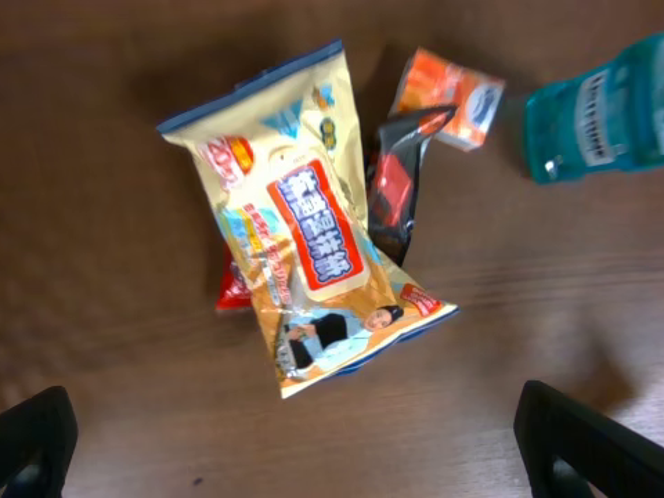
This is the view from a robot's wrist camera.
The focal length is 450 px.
> Suppose a hand presses on the camera-view left side of the blue bottle at (621, 118) and shoves it sideways; will the blue bottle at (621, 118) go toward the gripper or away from the gripper?
away from the gripper
> In a 180-degree rotated copy of this photo, is the gripper to the right of the blue bottle at (621, 118)?
yes
